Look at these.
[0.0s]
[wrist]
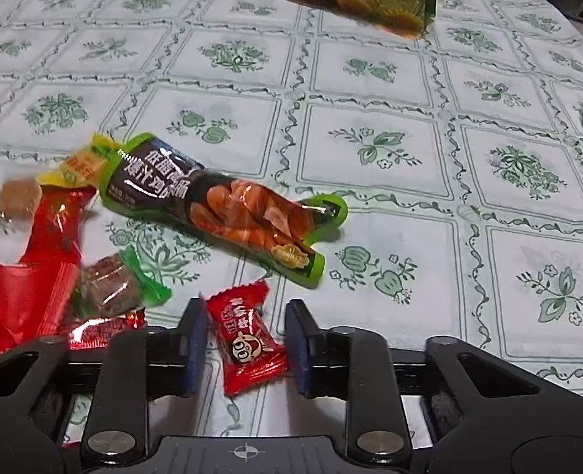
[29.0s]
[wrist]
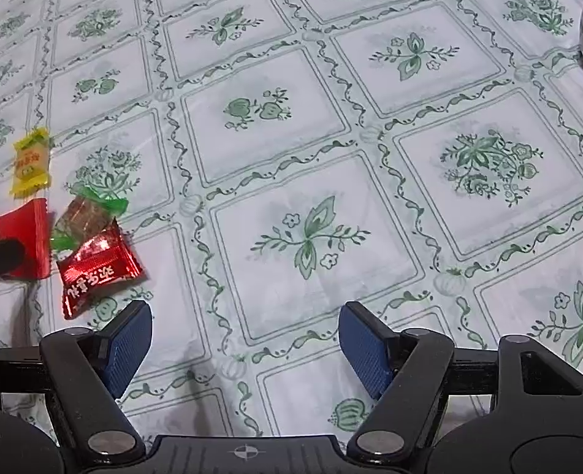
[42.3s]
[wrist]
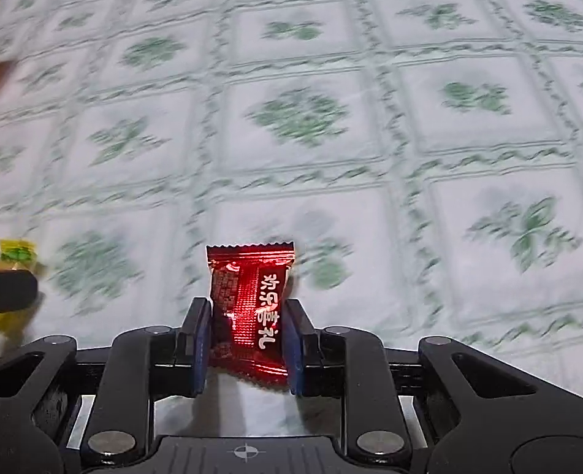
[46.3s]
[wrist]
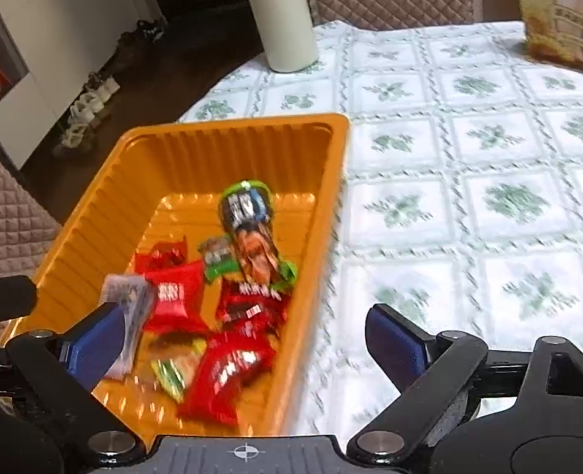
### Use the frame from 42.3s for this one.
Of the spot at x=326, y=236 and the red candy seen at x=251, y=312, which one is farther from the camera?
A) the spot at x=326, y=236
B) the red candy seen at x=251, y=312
A

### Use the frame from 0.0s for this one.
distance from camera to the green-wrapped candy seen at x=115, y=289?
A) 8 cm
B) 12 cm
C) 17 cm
C

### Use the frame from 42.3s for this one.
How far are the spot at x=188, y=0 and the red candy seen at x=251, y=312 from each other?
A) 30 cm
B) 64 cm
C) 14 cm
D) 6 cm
A

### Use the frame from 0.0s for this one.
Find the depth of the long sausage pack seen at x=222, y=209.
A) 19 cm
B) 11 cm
A

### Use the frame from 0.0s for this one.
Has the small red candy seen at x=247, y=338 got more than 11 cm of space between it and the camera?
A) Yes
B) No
A

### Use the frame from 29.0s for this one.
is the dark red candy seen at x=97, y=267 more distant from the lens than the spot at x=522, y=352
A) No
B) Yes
B

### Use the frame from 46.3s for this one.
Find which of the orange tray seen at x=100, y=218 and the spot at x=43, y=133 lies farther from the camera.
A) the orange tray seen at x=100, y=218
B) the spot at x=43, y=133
B

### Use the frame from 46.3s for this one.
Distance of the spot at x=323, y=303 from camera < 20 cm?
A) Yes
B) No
B

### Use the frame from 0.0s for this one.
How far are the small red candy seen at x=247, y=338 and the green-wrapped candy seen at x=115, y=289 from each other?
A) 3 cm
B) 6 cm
B

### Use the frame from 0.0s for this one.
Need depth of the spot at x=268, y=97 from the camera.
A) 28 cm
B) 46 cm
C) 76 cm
A

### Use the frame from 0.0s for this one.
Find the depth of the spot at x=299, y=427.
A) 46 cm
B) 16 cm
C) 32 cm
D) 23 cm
B

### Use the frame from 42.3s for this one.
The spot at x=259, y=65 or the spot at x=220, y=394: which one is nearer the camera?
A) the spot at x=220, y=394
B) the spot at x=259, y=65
A

